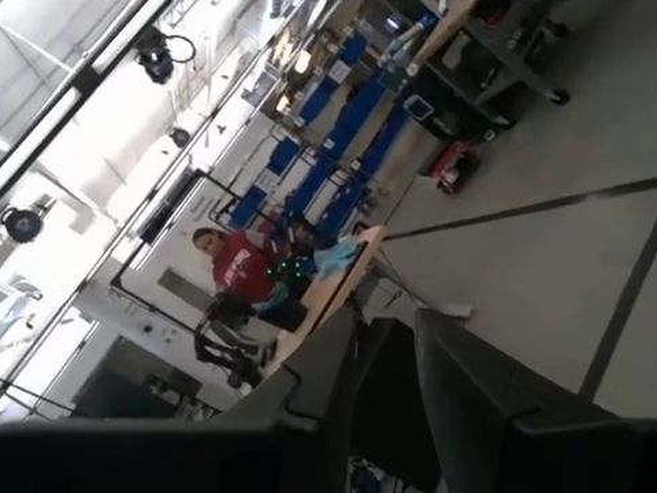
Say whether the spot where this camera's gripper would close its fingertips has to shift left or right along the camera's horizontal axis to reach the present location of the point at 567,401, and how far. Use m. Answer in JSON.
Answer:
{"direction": "right", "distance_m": 0.018}

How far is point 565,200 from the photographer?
236.4 cm

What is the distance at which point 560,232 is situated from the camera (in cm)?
225.6

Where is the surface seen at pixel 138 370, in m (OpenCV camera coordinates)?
(-1.610, 1.056, 3.828)

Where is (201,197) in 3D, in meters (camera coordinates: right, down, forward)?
(-1.078, -0.415, 3.849)

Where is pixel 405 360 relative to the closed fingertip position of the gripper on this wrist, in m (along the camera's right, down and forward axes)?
(0.314, 0.466, 1.756)

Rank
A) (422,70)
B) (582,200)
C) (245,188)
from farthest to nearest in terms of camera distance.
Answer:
1. (245,188)
2. (422,70)
3. (582,200)

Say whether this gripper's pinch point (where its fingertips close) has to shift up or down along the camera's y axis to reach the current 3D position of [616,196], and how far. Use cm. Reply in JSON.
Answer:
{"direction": "up", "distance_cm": 26.0}

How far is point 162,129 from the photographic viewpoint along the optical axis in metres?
4.797

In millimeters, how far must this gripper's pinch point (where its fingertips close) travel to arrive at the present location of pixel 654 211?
2170

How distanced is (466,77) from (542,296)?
2.195 meters

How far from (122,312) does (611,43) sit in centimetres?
444.8

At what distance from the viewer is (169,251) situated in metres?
3.714

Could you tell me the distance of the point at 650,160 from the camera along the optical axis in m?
1.978

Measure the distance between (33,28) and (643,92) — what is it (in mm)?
3636

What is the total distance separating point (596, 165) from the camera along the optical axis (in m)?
2.318

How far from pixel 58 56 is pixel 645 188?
3689 mm

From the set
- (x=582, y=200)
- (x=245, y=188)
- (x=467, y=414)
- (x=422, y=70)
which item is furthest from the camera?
(x=245, y=188)

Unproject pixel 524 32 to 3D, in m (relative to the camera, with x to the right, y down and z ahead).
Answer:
(1.542, -1.681, 3.393)

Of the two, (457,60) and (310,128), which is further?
(310,128)

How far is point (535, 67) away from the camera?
377.9cm

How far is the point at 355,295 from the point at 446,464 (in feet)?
7.442

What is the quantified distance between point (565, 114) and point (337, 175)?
2303mm

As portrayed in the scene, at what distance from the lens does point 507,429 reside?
6.0 centimetres

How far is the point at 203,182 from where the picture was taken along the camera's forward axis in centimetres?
386.2

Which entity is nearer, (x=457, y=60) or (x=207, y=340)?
(x=207, y=340)
